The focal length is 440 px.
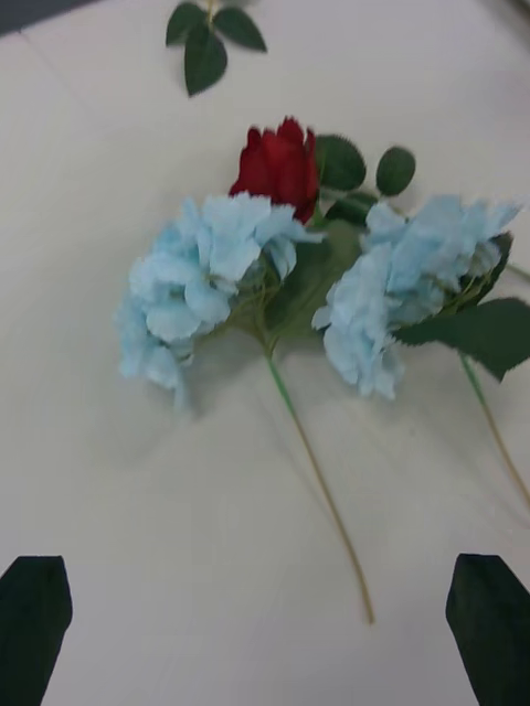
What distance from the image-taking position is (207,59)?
15.61 inches

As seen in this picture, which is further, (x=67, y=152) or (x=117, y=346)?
(x=67, y=152)

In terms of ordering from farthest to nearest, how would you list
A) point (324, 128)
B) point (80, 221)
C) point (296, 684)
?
point (324, 128), point (80, 221), point (296, 684)

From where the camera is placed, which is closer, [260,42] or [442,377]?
[442,377]

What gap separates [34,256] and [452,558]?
0.386m

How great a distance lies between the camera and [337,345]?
30.7cm

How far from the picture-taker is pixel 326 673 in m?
0.285

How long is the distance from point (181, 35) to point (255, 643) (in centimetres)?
50.8

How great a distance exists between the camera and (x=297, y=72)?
0.421 m

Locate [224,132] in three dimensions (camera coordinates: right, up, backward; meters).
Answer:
(-0.034, 0.197, -0.384)

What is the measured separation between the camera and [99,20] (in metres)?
0.389

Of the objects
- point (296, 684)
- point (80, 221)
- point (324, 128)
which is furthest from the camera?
point (324, 128)

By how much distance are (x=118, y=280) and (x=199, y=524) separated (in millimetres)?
188

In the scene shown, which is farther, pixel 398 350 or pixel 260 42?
pixel 260 42

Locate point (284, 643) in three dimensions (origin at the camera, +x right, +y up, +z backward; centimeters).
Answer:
(1.4, -19.3, -28.5)

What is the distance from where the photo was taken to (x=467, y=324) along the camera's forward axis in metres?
0.235

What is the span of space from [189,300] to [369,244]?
0.128 metres

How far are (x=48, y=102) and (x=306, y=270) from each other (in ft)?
0.852

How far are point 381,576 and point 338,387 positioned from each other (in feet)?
0.459

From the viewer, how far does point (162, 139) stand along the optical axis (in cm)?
36.9

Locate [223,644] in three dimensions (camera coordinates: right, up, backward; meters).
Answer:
(-0.025, -0.189, -0.278)

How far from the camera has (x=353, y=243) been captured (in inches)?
12.98

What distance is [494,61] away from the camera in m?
0.484
